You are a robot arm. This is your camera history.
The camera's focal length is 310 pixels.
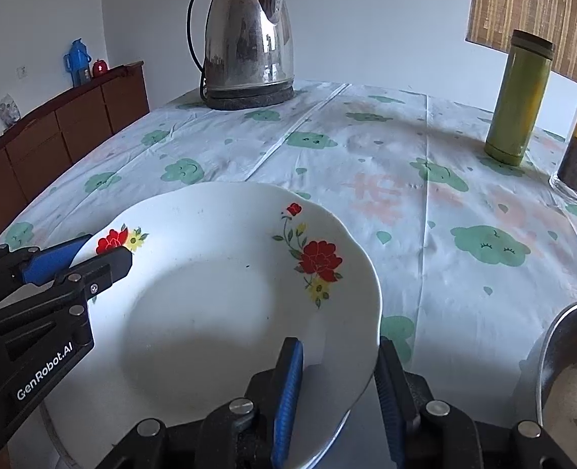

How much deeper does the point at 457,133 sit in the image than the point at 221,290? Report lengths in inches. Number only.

9.0

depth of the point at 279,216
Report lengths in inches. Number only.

7.1

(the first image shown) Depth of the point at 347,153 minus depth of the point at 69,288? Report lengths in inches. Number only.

8.5

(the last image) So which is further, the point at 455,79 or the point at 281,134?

point at 455,79

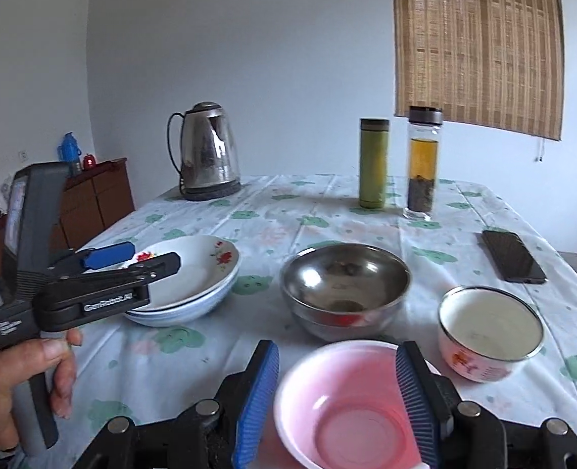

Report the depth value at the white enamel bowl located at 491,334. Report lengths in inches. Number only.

10.1

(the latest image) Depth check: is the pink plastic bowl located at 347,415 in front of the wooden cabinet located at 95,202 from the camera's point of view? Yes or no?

Yes

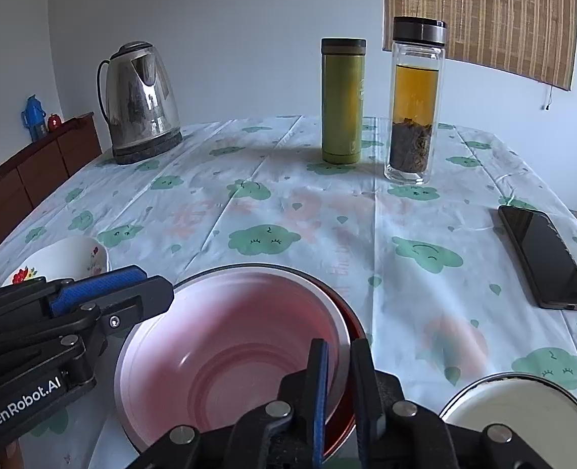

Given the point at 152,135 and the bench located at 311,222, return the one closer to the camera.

bench located at 311,222

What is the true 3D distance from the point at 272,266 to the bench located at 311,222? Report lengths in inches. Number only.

5.9

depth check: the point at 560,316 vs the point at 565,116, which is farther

point at 565,116

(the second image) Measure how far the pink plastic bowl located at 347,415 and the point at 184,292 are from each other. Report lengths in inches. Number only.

10.4

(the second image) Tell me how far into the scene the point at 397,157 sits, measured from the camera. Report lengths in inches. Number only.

72.1

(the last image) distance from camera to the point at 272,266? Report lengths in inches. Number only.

7.1

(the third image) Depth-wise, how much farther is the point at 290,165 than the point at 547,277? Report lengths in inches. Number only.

9.2

